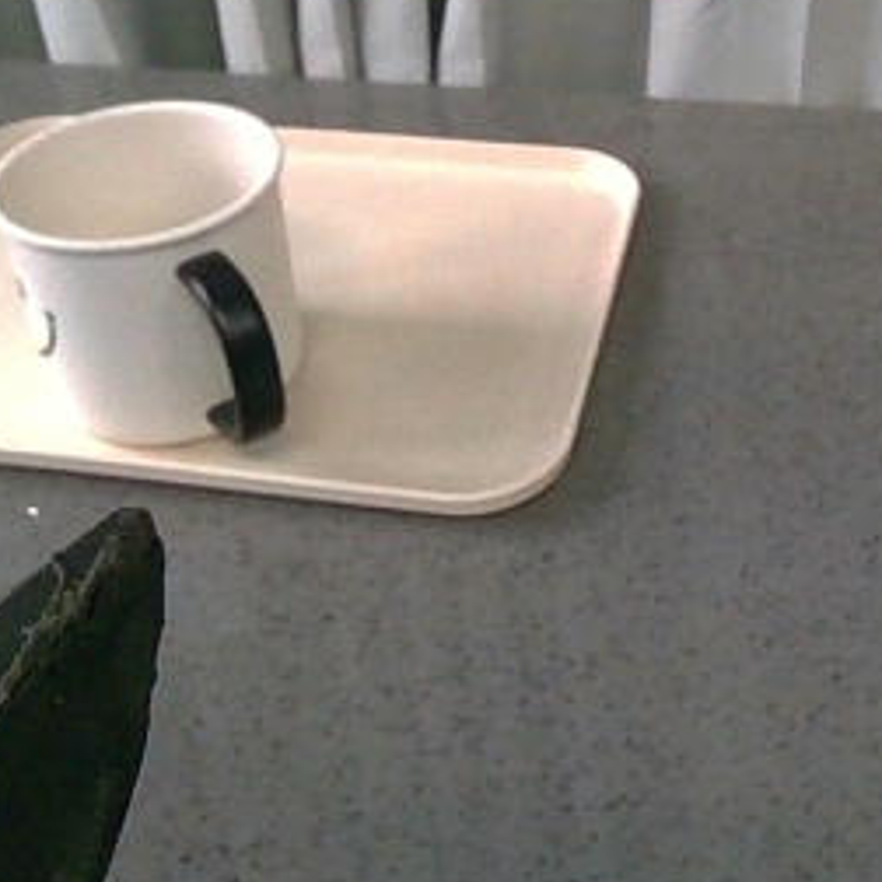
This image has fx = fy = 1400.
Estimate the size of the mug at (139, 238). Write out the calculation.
True span ≈ 12.1 cm
Endpoints: (125, 108), (161, 442)
Span in pixels = √((161 − 125)² + (442 − 108)²) = 336 px
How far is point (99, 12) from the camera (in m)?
0.729
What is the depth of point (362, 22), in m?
0.709
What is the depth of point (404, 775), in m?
0.366
